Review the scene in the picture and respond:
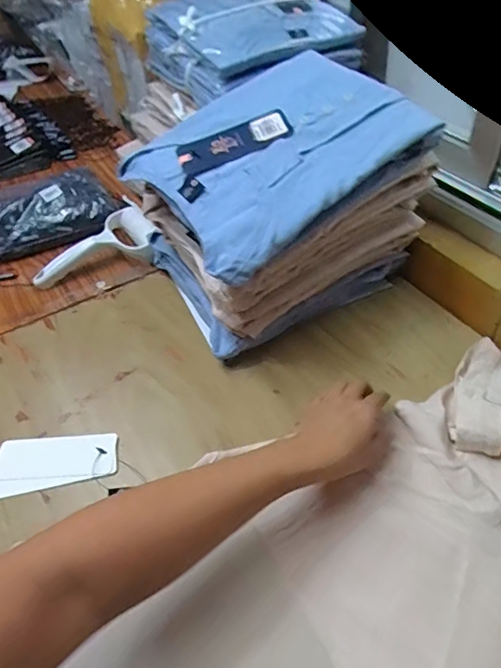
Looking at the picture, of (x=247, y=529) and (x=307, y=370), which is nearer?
(x=247, y=529)

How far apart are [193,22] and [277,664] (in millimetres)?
724

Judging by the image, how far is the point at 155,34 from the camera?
719mm

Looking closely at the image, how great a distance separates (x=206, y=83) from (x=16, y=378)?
16.84 inches

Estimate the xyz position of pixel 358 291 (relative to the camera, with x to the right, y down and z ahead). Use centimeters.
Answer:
(13.8, -5.4, 62.5)

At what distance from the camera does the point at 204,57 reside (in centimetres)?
59.5

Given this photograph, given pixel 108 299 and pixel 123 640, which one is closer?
pixel 123 640

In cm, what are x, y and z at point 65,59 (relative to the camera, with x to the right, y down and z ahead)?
(-46.6, -69.2, 123.5)

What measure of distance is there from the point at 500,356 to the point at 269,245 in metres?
0.288

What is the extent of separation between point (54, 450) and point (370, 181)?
41.6cm

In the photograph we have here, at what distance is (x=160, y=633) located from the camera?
378 millimetres

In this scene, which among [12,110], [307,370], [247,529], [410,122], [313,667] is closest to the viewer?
[313,667]

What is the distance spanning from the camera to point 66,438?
19.91 inches

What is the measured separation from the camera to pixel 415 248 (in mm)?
625

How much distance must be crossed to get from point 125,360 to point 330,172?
1.008 ft

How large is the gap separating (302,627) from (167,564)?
13.2cm

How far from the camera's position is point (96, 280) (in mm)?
701

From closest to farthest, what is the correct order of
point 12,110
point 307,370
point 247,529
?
point 247,529 → point 307,370 → point 12,110

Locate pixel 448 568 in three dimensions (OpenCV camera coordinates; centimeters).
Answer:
(16.3, 19.2, 40.3)

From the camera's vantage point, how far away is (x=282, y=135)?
50.9 centimetres

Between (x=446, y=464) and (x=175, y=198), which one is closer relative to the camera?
(x=446, y=464)

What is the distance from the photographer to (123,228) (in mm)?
763

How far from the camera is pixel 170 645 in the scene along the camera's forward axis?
373 mm
